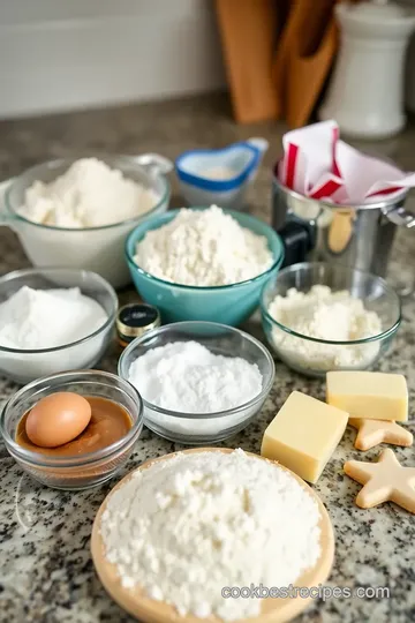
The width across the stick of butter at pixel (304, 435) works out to 4.9 cm.
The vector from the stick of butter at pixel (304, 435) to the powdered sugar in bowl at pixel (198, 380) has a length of 9.5 cm.
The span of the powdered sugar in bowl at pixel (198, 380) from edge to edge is 11.7 cm.
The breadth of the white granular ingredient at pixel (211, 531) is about 13.8 cm.
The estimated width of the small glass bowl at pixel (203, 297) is 12.2 cm.
